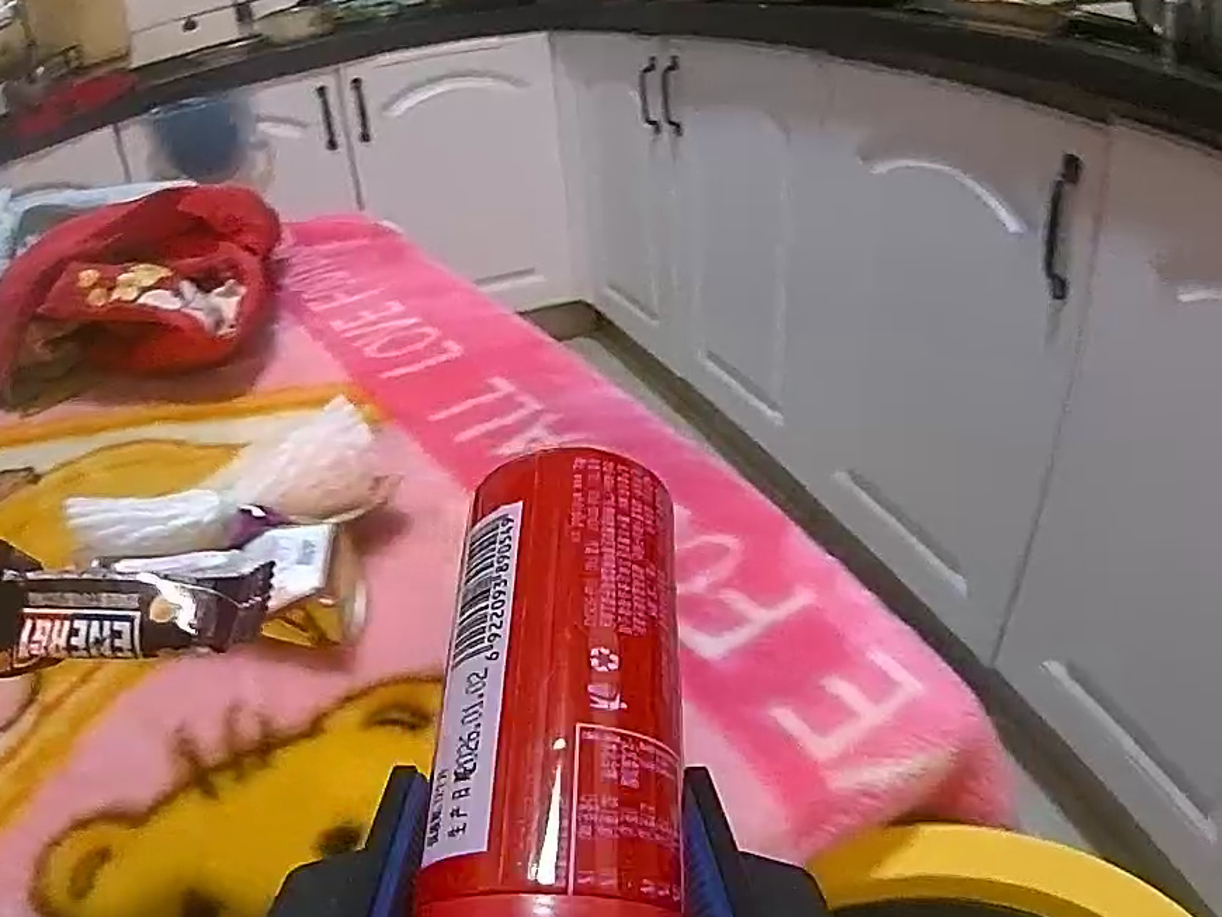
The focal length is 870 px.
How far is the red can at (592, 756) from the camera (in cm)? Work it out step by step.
Actual span ≈ 3.1 cm
Opposite edges: (434, 753), (681, 759)
Span in pixels = √((681 − 434)² + (759 − 753)²) = 247 px
Distance = focal length × actual span / span in pixels = 870 × 3.1 / 247 = 10.9 cm
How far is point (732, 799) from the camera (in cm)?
24.4
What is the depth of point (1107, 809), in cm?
72.9
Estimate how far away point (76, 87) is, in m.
1.199
